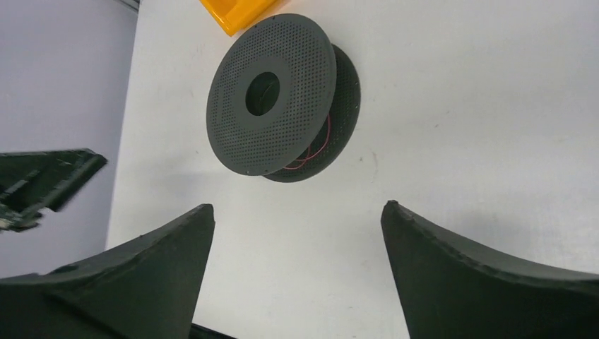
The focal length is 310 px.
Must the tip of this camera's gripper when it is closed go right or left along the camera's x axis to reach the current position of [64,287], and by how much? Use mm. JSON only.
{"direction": "left", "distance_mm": 41}

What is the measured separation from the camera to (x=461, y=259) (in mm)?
77

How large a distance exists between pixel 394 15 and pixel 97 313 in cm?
39.3

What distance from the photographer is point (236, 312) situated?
41.5 centimetres

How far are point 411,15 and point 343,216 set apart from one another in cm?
24.3

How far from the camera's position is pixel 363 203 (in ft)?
1.112

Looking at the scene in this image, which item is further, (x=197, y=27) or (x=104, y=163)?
(x=197, y=27)

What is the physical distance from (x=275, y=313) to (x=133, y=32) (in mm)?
786

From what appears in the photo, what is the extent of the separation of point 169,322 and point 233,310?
360 mm

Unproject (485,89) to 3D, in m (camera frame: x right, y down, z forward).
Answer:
(0.184, -0.076, 0.289)

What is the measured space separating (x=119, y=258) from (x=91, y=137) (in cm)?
77.2

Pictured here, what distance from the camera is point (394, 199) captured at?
1.051 feet

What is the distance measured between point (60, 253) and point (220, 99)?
0.543 meters

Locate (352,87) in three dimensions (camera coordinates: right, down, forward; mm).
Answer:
(69, -99, 368)

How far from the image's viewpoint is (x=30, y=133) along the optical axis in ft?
2.043

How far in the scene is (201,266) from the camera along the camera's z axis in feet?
0.422

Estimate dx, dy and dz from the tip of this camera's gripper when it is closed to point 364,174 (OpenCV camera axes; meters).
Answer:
(0.080, -0.011, 0.195)

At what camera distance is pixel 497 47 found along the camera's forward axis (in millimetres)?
288

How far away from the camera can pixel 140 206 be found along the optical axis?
1.958ft

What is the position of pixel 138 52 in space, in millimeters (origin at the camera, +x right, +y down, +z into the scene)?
(-373, -273, 715)

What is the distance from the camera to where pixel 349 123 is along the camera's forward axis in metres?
0.363

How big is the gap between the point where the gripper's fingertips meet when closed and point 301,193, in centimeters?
23.8

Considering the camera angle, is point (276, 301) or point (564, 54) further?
point (276, 301)

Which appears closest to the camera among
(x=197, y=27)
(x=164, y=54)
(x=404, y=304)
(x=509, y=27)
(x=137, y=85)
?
(x=404, y=304)

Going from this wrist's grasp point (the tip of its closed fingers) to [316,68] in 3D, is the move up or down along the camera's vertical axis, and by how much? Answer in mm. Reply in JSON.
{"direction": "up", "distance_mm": 125}

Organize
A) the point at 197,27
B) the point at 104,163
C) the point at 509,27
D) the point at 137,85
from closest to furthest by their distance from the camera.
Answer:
the point at 509,27 < the point at 104,163 < the point at 197,27 < the point at 137,85

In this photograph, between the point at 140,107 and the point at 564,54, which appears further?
the point at 140,107
